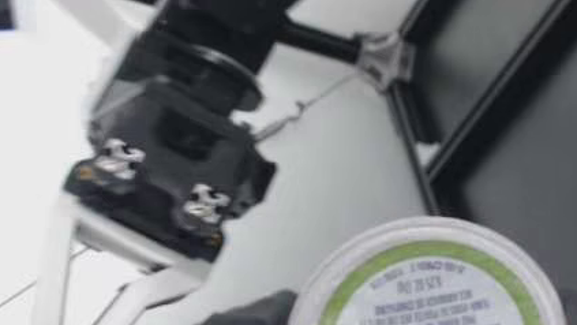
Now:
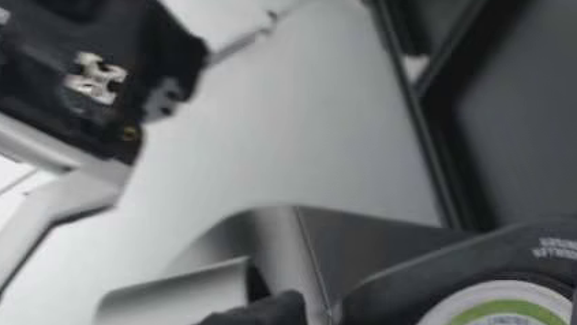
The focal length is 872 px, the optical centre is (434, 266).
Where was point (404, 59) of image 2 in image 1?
[416, 146]
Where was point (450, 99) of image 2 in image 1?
[460, 183]
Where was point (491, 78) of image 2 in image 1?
[498, 167]
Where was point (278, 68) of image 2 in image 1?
[304, 154]
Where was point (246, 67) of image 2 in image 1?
[275, 152]
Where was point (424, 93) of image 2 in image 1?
[435, 178]
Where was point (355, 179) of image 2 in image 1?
hidden
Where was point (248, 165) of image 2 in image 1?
[277, 242]
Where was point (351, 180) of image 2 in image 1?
hidden
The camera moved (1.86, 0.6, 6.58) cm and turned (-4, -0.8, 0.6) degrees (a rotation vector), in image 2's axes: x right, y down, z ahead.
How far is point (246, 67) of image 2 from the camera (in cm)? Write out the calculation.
Same point in image 1: (275, 152)
Lens distortion: small
Corrected for the turn = (275, 152) rotated by (4, 0.8, -0.6) degrees = (284, 91)
Disparity in x = 284 − 246 = 38 px
Pixels from centre = 284 − 434 = -150 px
Depth = (focal length × move right − pixels from centre × move ahead) / disparity = (872 × 1.86 − (-150) × 6.58) / 38 = (1621.92 − (-987)) / 38 = 2608.92 / 38 = 68.7 cm
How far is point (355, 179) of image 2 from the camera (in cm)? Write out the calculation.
Same point in image 1: hidden, so can't triangulate
Depth ≈ 69.1 cm
